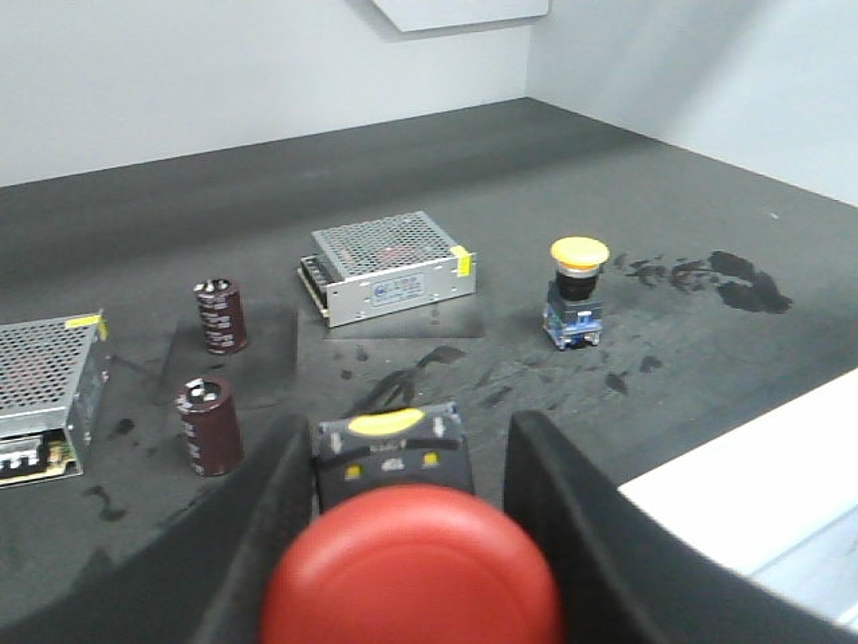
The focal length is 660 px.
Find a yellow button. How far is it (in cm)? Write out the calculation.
Pixel: (582, 254)
Opposite edges: (551, 252), (609, 252)
Apparent span = 609 - 551 = 58 px
Real span: about 4.0 cm
Depth = focal length * real span / apparent span = 660 * 4.0 / 58 = 45.5 cm
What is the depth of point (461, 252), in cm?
55.0
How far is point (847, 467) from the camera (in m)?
0.378
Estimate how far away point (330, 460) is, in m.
0.115
